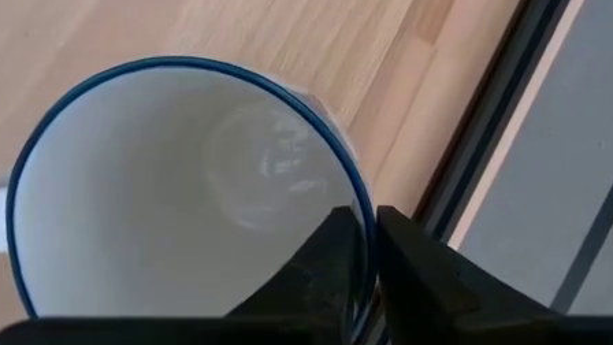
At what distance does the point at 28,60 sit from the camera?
0.617 feet

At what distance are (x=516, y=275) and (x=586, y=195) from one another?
317 millimetres

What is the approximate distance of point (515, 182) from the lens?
1222 millimetres

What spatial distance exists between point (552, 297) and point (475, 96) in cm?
130.2

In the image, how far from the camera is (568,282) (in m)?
1.33

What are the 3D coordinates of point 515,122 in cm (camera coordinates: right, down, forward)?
(13.1, -3.1, 27.0)

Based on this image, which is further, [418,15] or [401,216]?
[418,15]

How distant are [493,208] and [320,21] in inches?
45.58

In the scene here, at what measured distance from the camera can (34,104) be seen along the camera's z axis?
192mm

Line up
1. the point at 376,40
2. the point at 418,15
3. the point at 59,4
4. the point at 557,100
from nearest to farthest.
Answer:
the point at 59,4
the point at 376,40
the point at 418,15
the point at 557,100

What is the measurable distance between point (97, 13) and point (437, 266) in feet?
0.59

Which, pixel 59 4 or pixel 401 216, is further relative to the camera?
pixel 59 4

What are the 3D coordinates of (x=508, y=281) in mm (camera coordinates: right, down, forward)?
(591, 317, 1288)

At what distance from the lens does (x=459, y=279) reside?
0.07 metres

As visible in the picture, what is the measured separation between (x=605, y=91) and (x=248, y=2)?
1.35m

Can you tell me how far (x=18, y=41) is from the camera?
0.19m

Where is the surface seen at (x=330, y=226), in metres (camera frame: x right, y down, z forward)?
(0.005, 0.011, 0.093)

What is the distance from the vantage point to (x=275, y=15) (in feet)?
0.66

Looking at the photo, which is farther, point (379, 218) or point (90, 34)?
point (90, 34)

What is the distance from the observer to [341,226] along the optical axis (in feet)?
0.30

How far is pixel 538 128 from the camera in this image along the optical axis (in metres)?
1.20

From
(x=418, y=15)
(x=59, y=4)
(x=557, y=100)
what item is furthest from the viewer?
(x=557, y=100)

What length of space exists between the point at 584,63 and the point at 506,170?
372 mm
